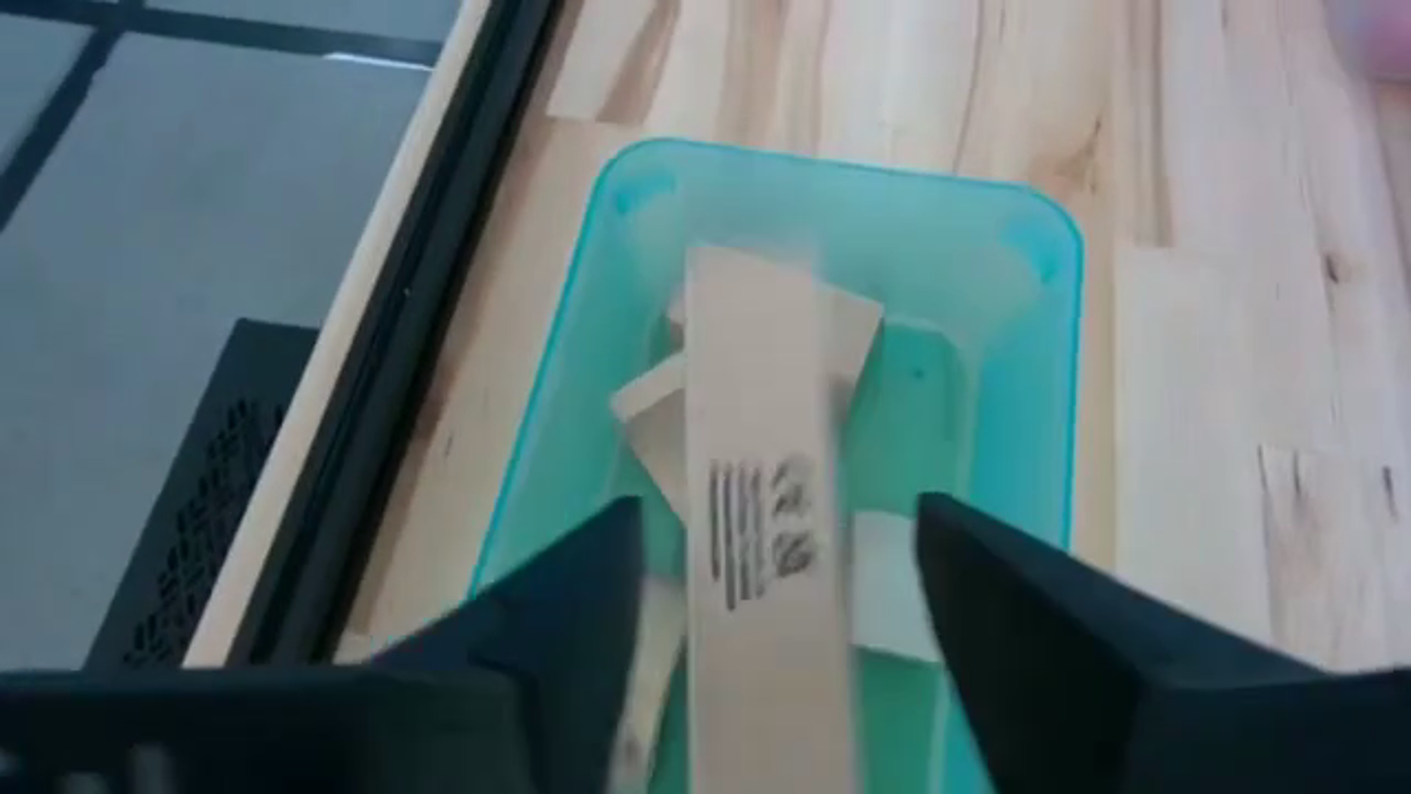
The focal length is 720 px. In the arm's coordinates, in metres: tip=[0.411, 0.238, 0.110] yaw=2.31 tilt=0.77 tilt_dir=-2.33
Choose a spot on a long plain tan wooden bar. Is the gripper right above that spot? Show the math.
Long plain tan wooden bar: at (761, 530)
Spot straight below the gripper: (773, 607)
Offset right in the image ≈ -0.003 m
Offset up in the image ≈ 0.020 m
Image right, in the arm's axes = (cos(yaw), sin(yaw)) = (cos(2.31), sin(2.31)) = (-0.674, 0.739)
Image up, in the arm's axes = (-sin(yaw), cos(yaw)) = (-0.739, -0.674)
Move = offset right × image right + offset up × image up = -0.003 × (-0.674, 0.739) + 0.020 × (-0.739, -0.674) = (-0.013, -0.016) m
Target = tip + move = (0.411, 0.238) + (-0.013, -0.016) = (0.398, 0.222) m
Distance to move = √((-0.013)² + (-0.016)²) = 0.021 m
Lined up (within 0.02 m)? 0.021 ≥ 0.02, so no
